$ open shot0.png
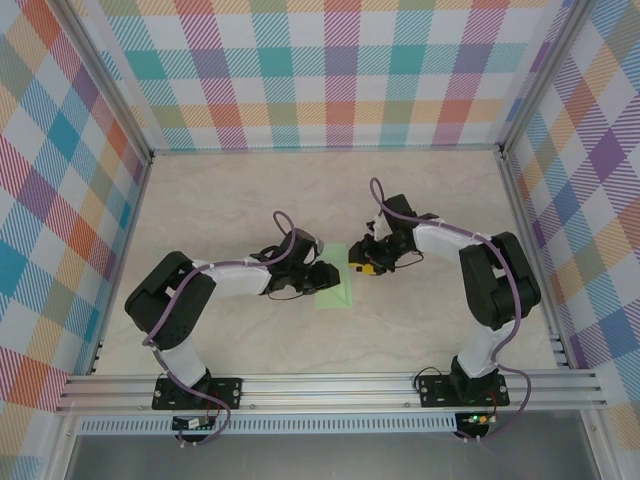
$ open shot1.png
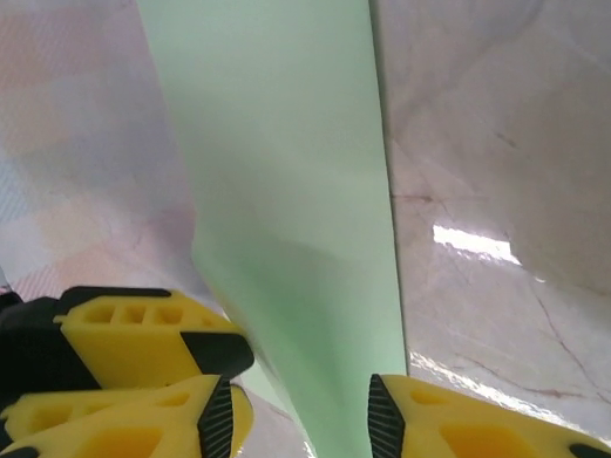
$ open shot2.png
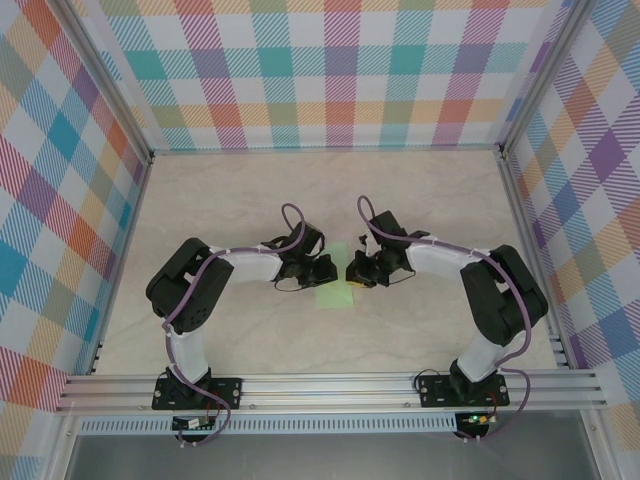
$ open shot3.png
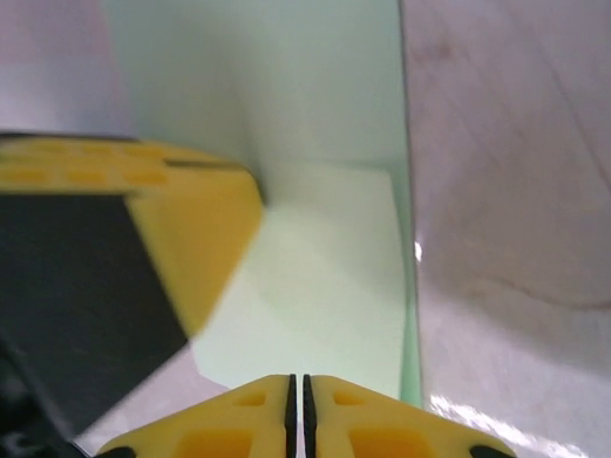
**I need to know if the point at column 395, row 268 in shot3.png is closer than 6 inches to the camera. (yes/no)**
Yes

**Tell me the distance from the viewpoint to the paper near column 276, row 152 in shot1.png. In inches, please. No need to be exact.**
~5 inches

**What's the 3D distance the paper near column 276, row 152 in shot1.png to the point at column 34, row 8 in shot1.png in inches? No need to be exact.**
~6 inches

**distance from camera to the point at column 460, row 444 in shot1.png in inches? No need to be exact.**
~3 inches

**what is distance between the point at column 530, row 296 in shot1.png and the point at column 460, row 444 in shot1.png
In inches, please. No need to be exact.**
~2 inches

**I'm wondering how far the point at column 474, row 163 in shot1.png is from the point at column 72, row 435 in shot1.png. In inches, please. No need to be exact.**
~3 inches

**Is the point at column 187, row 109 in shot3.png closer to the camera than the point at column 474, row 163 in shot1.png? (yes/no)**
No

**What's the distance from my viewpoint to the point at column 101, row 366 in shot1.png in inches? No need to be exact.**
~6 inches

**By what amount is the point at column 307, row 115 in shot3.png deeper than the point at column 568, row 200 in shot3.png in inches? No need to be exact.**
~1 inch

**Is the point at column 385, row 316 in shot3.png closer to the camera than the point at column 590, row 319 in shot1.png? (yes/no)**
No

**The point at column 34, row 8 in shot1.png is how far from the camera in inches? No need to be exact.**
~8 inches

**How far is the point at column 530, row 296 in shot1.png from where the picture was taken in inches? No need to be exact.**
~4 inches

